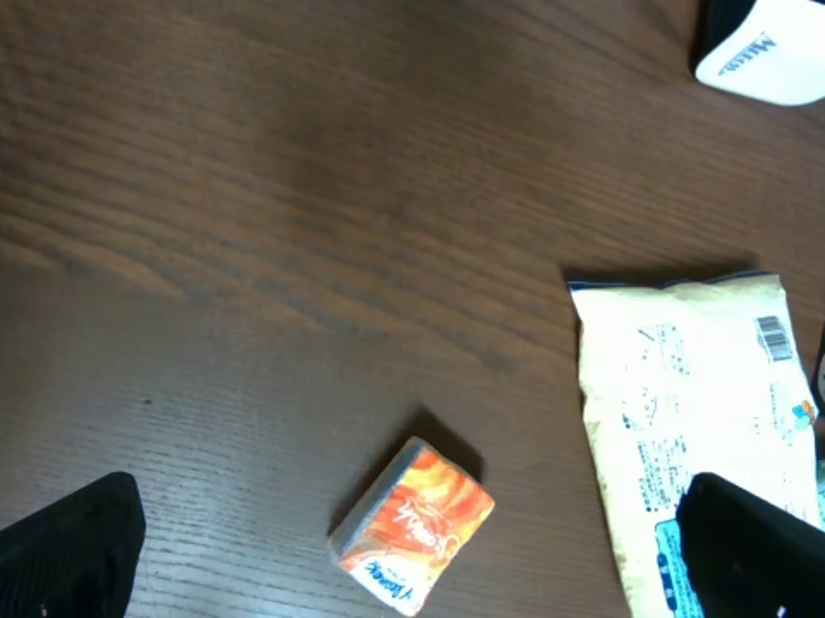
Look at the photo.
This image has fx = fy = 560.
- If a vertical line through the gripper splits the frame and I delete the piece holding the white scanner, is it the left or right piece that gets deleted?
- Right
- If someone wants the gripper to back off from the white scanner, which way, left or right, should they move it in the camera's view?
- Left
